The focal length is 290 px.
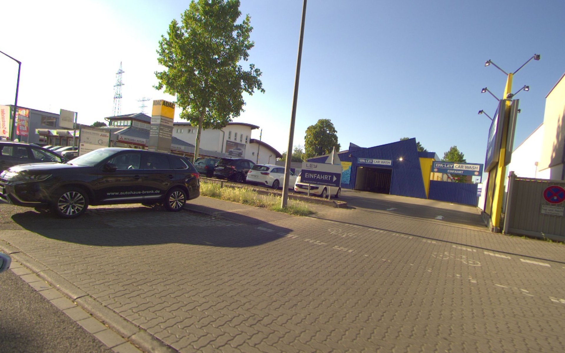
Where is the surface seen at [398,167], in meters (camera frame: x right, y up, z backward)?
(10.91, 1.58, -27.74)

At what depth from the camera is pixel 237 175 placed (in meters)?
19.2

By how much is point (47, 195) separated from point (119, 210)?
2.08 meters

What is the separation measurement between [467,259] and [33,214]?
31.7 feet

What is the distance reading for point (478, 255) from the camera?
6.70 metres

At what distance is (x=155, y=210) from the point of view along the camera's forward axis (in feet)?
28.4

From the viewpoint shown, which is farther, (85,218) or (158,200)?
(158,200)

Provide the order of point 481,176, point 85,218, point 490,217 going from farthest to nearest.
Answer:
point 481,176, point 490,217, point 85,218

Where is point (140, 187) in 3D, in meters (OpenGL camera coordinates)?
(-3.72, -0.07, -7.55)

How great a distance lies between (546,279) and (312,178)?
9688 mm

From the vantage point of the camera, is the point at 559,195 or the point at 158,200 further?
the point at 559,195

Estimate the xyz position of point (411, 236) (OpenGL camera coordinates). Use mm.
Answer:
(3532, -1393, -8029)

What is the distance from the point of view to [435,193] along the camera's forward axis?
2613cm

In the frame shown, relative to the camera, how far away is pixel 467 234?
30.4ft

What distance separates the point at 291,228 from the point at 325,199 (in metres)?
7.31

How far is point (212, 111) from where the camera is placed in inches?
1036

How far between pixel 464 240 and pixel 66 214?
10.2 meters

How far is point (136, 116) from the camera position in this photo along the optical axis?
4186 cm

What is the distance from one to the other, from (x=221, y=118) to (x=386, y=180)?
67.0ft

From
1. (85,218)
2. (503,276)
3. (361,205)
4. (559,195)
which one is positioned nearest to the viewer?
(503,276)

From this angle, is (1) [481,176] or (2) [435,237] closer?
(2) [435,237]

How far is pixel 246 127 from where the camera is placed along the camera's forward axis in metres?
52.5

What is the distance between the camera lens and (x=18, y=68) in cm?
2522
